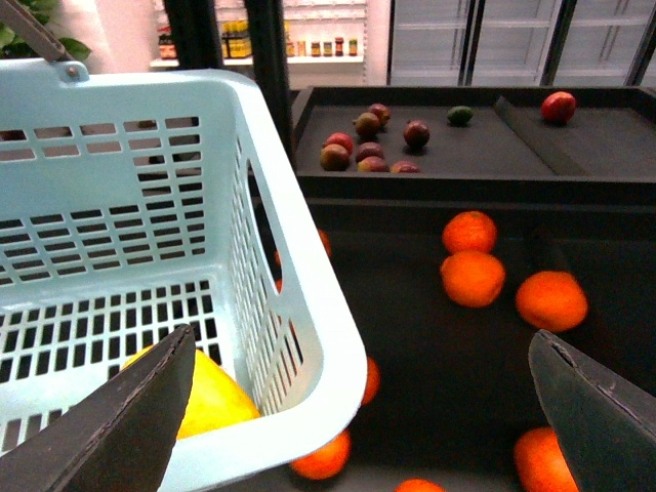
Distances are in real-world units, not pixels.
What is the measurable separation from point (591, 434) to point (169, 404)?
0.283ft

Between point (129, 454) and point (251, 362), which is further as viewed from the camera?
point (251, 362)

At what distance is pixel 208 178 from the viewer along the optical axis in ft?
1.14

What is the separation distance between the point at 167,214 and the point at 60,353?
0.484 feet

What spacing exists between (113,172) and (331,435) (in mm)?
283

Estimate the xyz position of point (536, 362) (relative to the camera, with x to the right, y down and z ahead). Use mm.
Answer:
(51, 27, 98)

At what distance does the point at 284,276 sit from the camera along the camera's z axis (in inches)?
8.05

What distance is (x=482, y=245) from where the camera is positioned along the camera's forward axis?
70.8cm

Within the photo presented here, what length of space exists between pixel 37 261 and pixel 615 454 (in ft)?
1.37

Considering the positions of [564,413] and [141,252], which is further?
[141,252]

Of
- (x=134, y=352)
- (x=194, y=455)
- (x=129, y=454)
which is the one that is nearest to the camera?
(x=129, y=454)

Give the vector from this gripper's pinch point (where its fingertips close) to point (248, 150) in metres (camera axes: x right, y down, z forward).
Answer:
(-0.060, -0.088, 0.165)

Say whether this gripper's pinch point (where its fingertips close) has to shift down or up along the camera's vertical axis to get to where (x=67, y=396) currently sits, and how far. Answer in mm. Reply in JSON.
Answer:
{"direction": "down", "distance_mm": 92}

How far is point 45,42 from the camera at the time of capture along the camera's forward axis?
25.6 centimetres

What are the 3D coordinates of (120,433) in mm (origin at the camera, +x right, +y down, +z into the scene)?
(-36, 31, 70)

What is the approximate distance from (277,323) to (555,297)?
1.702 ft

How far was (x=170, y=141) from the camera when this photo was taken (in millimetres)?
338

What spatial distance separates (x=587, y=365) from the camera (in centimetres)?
8.4

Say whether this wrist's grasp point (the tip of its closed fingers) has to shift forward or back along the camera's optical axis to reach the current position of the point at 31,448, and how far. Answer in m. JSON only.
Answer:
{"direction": "back", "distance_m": 0.038}

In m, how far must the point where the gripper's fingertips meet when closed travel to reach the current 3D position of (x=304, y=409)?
0.05

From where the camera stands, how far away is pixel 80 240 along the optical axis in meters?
0.35

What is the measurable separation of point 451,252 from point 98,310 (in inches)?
22.63

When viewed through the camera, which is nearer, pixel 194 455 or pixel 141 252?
pixel 194 455

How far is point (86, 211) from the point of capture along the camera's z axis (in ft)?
1.13

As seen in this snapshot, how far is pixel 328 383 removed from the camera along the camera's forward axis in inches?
5.81

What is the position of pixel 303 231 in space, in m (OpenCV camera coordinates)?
(-0.012, -0.010, 0.203)

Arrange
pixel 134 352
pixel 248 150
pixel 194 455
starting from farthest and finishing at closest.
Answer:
1. pixel 134 352
2. pixel 248 150
3. pixel 194 455
